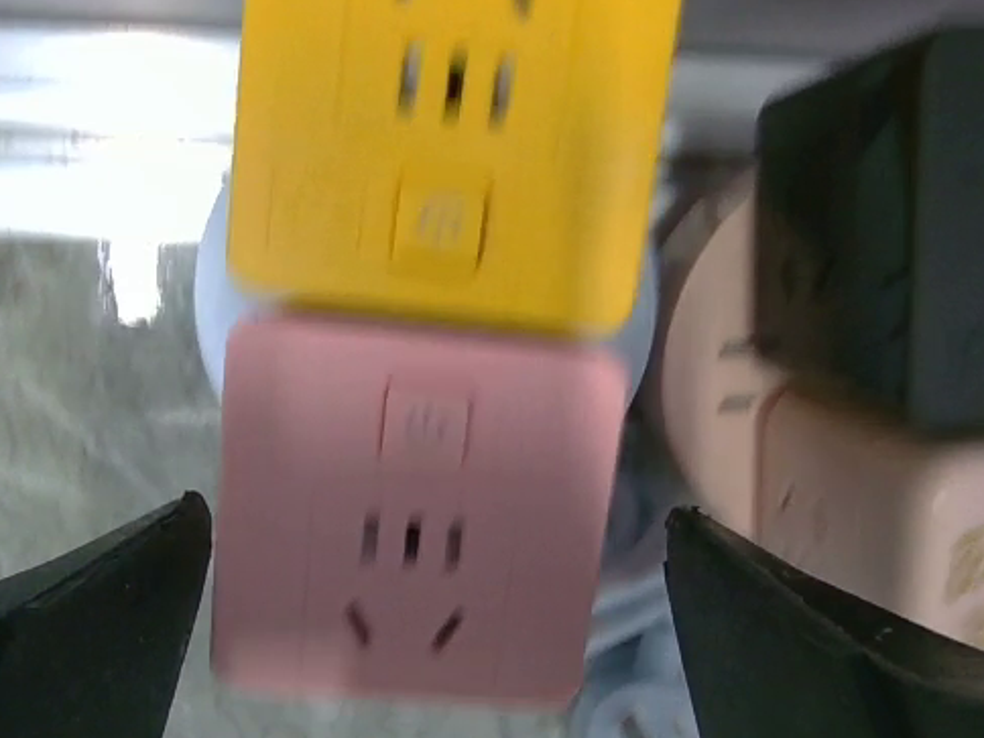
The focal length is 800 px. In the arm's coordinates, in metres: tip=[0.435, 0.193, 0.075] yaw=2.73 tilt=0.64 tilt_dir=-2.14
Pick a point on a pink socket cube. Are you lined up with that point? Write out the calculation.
Pink socket cube: at (417, 474)
Where the gripper would land if lowered vertically: (435, 522)
Gap right in the image ≈ -0.004 m
Gap up in the image ≈ 0.020 m
Image right, in the arm's axes = (cos(yaw), sin(yaw)) = (cos(2.73), sin(2.73)) = (-0.916, 0.400)
Image up, in the arm's axes = (-sin(yaw), cos(yaw)) = (-0.400, -0.916)
Move = gap right × image right + gap up × image up = -0.004 × (-0.916, 0.400) + 0.020 × (-0.400, -0.916) = (-0.004, -0.020) m
Goal = tip + move = (0.435, 0.193) + (-0.004, -0.020) = (0.431, 0.173) m
Length of the move = √((-0.004)² + (-0.020)²) = 0.02040 m
Lined up (within 0.02 m)? 0.02040 ≥ 0.02, so no
